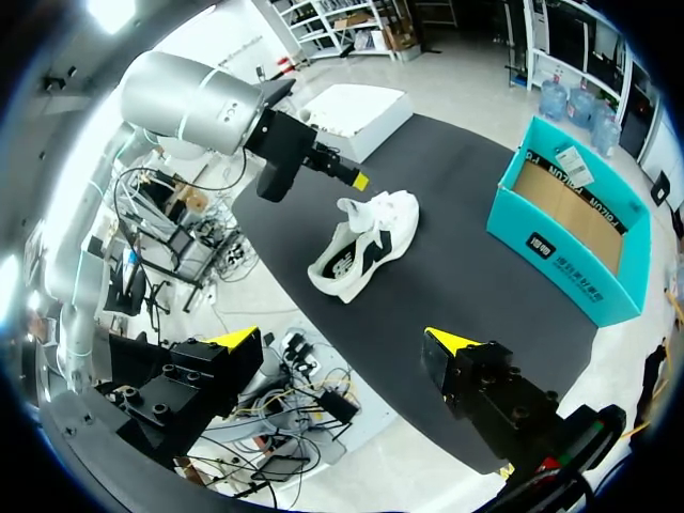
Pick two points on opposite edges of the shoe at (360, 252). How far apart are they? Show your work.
Real size ≈ 24.1 cm
Opposite edges: (340, 297), (387, 194)
Size in pixels = √((387 − 340)² + (297 − 194)²) = 113 px
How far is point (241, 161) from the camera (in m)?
2.57
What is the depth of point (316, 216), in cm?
62.4
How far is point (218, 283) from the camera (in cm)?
180.8
